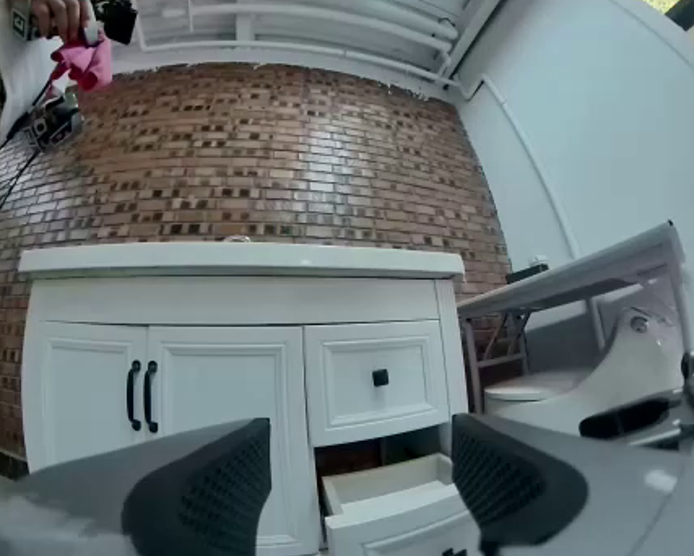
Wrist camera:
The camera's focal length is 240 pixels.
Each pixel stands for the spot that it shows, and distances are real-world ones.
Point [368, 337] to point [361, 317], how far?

about 41mm

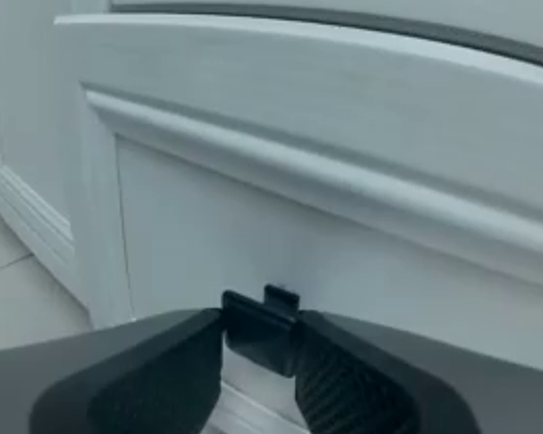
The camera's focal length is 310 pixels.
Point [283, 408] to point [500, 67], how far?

about 178mm

